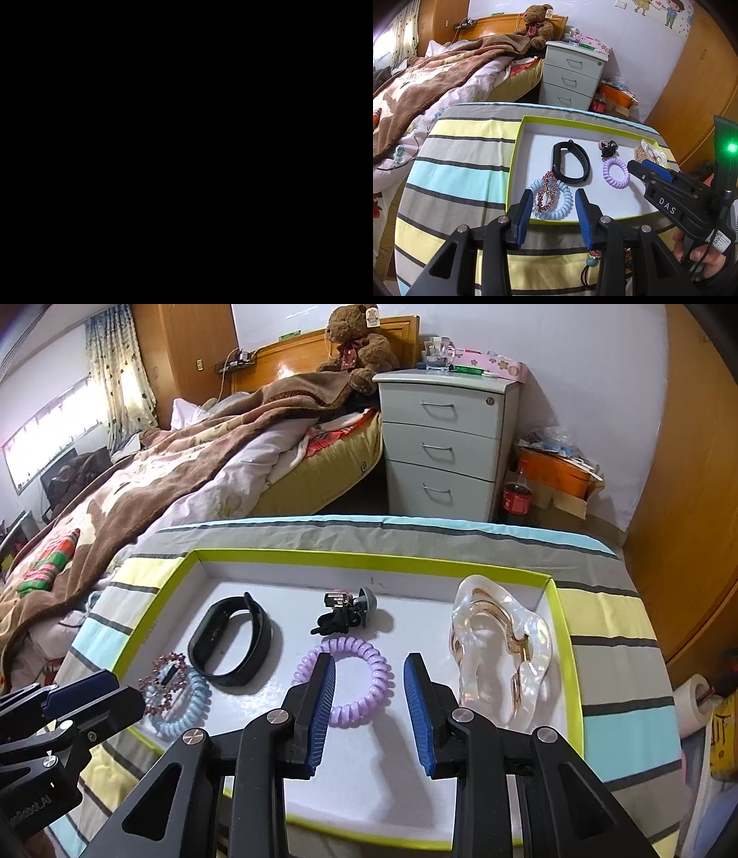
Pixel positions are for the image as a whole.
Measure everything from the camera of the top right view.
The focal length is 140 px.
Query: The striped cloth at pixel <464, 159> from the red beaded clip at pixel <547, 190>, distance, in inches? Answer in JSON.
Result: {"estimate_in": 5.1}
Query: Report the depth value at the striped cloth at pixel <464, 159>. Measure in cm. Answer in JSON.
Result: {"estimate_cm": 17.6}
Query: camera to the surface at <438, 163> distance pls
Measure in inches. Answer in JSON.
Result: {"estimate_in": 6.3}
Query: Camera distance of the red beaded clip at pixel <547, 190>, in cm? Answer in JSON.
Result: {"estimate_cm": 15.5}
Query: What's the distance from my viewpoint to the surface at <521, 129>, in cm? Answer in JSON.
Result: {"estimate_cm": 19.4}
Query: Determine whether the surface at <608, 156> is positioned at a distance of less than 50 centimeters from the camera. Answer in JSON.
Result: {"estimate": true}
